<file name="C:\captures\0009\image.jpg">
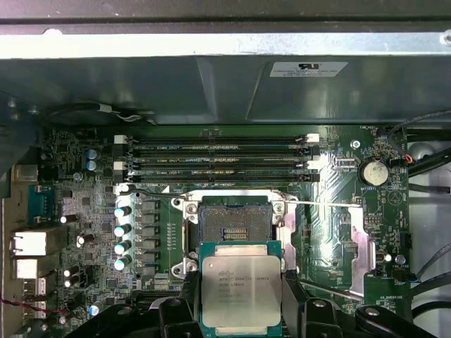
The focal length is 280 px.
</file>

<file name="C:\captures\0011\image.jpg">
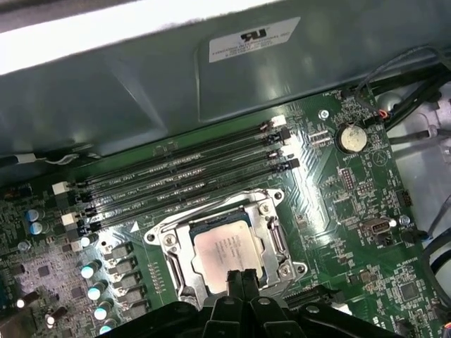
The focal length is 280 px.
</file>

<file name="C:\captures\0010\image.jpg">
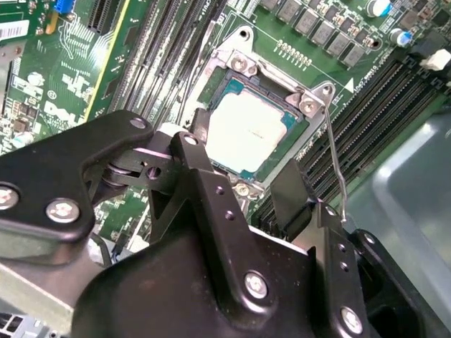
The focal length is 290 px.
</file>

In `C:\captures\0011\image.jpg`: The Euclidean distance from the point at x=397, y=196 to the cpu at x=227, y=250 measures 5.3 inches.
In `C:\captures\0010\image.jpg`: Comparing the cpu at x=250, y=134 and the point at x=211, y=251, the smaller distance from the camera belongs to the point at x=211, y=251.
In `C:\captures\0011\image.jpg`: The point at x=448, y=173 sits 9.0 inches from the camera.
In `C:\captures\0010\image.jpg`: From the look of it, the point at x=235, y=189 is 7.7 inches from the camera.
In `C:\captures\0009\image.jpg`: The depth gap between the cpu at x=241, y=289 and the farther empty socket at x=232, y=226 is 3.0 inches.
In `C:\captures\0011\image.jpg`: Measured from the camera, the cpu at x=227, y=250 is 7.5 inches away.
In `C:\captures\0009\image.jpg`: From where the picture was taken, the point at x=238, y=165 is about 8.9 inches away.
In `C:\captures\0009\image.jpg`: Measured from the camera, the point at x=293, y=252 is 8.4 inches away.
